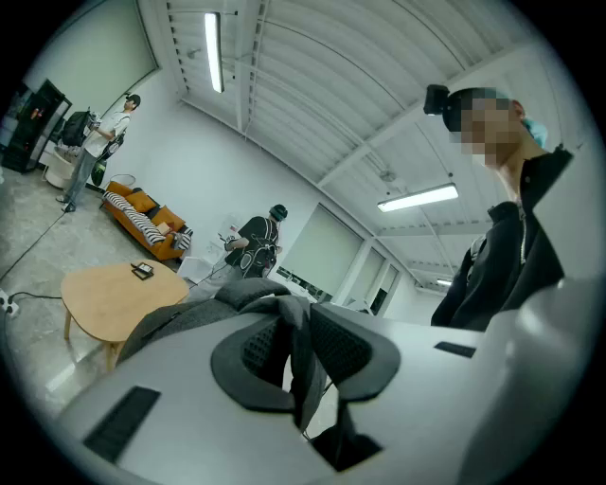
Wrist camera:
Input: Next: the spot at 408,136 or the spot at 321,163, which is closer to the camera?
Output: The spot at 408,136.
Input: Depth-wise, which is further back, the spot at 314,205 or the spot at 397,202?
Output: The spot at 314,205.
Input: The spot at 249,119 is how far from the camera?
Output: About 2.07 m.
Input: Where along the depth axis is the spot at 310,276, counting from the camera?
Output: About 2.86 m.
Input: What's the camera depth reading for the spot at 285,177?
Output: About 2.63 m.
